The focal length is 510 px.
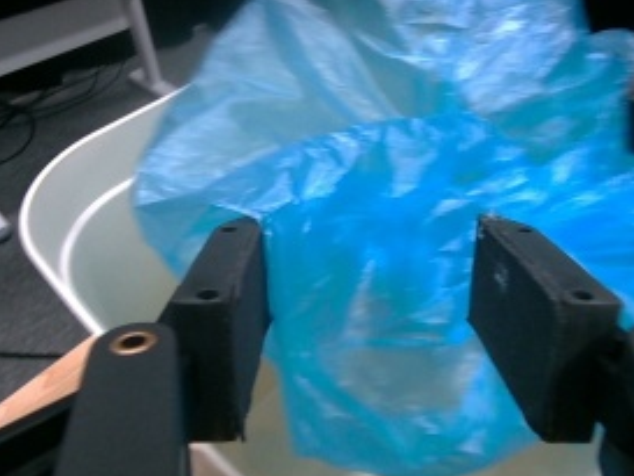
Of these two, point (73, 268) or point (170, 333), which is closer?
point (170, 333)

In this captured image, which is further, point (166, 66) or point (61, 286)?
point (166, 66)

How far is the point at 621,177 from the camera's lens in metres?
0.14

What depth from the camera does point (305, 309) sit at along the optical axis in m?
0.12

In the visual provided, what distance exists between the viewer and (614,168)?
0.480 ft

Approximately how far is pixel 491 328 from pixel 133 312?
136 mm

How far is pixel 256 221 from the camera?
0.11 meters

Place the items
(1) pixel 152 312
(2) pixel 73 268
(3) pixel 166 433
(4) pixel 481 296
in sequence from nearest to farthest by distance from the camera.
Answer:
(3) pixel 166 433 < (4) pixel 481 296 < (2) pixel 73 268 < (1) pixel 152 312

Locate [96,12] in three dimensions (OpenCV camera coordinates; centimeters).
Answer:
(-72.5, -74.1, 164.2)

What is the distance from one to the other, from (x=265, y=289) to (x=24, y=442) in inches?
2.06

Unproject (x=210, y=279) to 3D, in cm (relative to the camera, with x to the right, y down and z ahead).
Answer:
(-1.7, 0.7, 8.1)

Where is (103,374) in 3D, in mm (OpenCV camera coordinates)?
(-27, 17, 63)

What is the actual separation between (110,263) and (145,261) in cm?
1.6

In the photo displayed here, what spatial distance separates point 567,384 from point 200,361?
0.183ft

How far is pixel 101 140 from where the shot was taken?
161 mm

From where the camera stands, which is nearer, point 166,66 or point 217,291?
point 217,291

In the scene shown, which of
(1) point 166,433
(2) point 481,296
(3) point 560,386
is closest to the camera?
(1) point 166,433

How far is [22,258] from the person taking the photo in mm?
1332

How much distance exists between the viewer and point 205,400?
0.08m

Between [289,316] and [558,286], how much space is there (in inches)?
2.42

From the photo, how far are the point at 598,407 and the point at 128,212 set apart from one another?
152mm

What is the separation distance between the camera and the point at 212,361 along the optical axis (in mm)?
77

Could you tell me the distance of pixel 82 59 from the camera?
192.8cm
